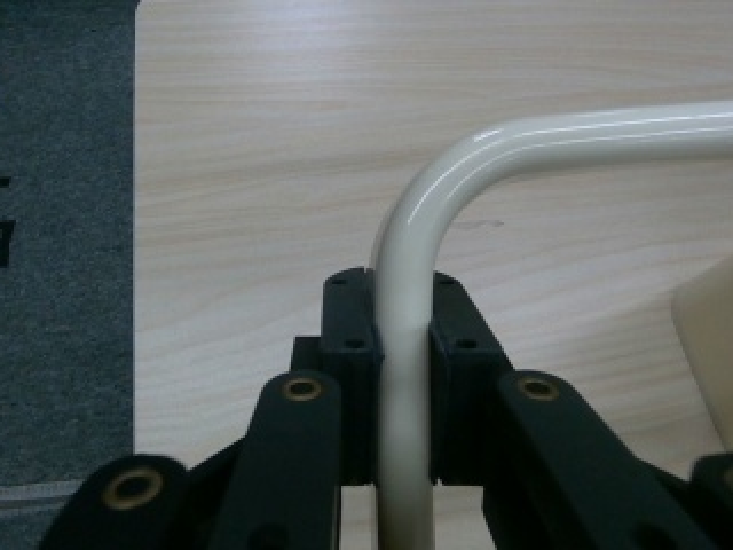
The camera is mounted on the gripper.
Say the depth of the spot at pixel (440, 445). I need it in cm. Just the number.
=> 8.0
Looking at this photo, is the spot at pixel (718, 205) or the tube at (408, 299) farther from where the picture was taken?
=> spot at pixel (718, 205)
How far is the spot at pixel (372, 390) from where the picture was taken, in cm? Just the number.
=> 7.9
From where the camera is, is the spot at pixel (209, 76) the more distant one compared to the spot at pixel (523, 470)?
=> Yes.
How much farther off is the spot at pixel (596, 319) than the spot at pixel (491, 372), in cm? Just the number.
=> 19.5
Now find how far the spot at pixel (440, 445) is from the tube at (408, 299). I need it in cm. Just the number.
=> 2.4
